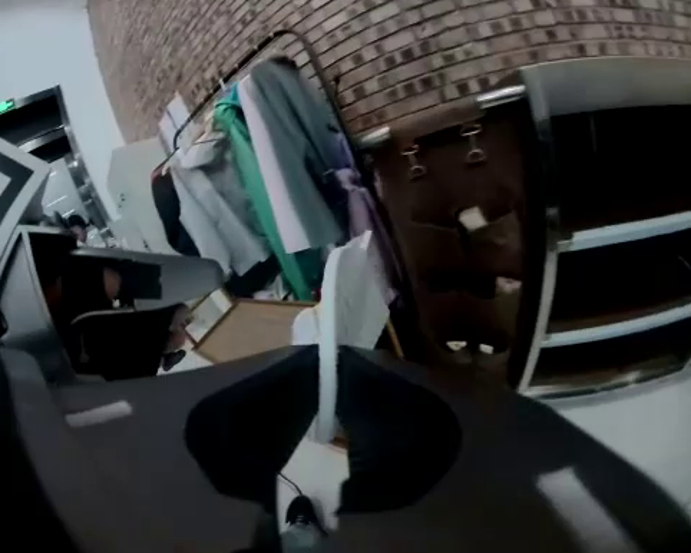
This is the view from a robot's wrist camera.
The distance between the lens and the surface at 277,133 is 17.1 inches.
The surface at 480,125 has a depth from the camera of 10.0 inches.
Relative to the camera, the surface at 161,92 is deeper than the surface at 433,176 by 21.5 inches.
In this image, the depth of the surface at 403,303 is roughly 28.2 inches.
In this image, the depth of the surface at 306,99 is roughly 21.4 inches.
Along the camera's viewing axis, the surface at 296,95 is 19.4 inches out.
